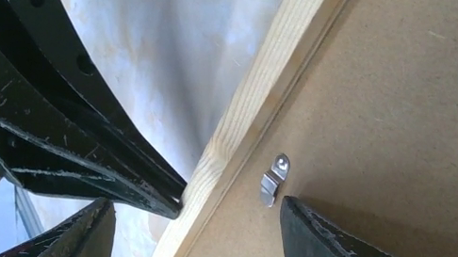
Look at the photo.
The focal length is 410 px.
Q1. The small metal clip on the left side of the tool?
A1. no

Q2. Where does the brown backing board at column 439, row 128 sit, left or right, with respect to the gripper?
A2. right

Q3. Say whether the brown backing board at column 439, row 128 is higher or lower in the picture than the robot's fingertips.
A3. higher

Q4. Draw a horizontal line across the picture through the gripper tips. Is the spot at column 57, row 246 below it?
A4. yes

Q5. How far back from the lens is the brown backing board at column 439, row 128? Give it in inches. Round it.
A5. ~4 inches

